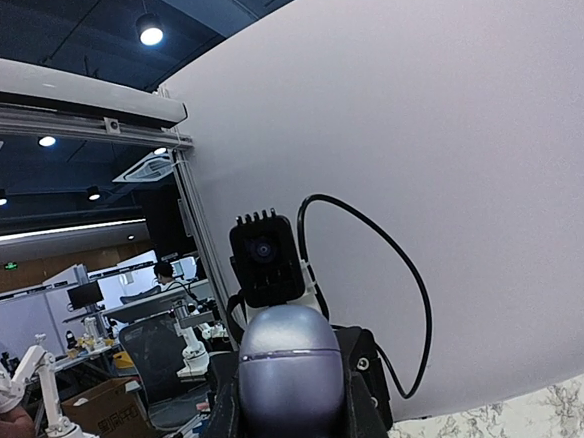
pixel (138, 53) z distance from camera ... 115 inches
pixel (117, 22)-pixel (29, 220) closer to camera ... pixel (117, 22)
pixel (567, 202) camera distance ... 20 inches
